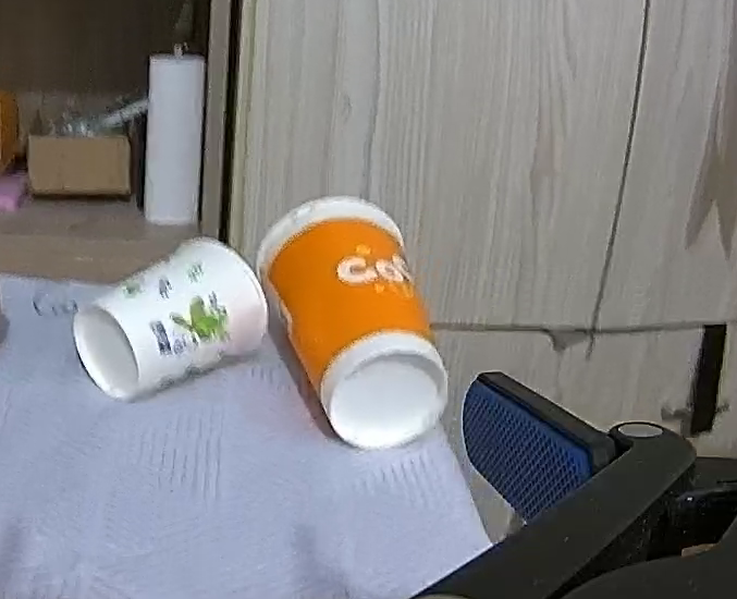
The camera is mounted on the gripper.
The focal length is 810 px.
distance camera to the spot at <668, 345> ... 0.89 m
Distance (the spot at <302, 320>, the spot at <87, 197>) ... 0.56 m
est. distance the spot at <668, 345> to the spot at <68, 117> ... 0.79 m
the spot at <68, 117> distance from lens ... 0.96 m
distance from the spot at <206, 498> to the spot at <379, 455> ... 0.09 m
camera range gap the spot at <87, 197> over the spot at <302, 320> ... 0.47 m
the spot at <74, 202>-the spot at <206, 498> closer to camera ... the spot at <206, 498>
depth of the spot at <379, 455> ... 0.39 m
